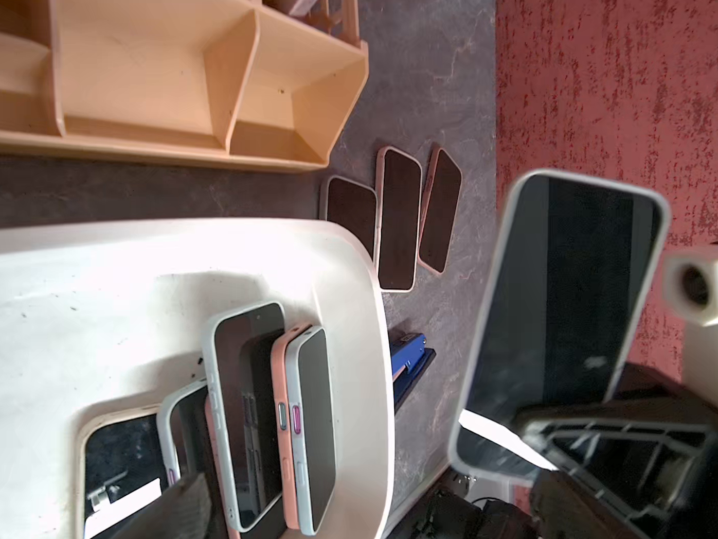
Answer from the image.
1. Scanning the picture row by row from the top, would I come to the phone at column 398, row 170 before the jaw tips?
yep
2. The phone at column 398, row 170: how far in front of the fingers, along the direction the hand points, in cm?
35.8 cm
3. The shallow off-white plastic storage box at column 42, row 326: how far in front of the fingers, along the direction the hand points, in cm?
10.1 cm
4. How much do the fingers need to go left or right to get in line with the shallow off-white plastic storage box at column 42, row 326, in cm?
left 18.4 cm
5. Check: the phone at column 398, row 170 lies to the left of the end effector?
nope
